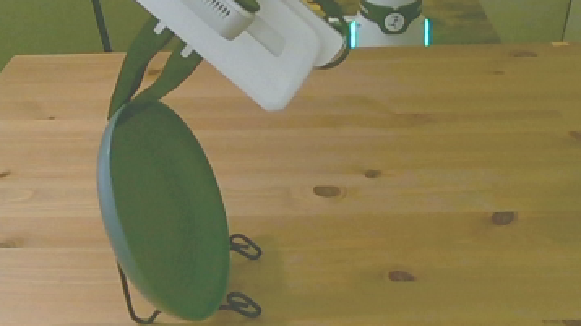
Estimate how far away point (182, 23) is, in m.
0.472
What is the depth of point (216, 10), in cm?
46.4
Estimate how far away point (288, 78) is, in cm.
46.8
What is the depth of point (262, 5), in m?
0.457
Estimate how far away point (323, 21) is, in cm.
46.6
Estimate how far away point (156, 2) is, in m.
0.471
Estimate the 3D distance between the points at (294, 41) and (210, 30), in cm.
6.5
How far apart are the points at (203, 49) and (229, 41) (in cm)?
2.2
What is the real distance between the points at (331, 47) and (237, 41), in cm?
7.0
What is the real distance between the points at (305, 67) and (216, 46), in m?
0.069
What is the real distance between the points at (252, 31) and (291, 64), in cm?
3.7
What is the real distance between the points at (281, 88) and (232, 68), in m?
0.040
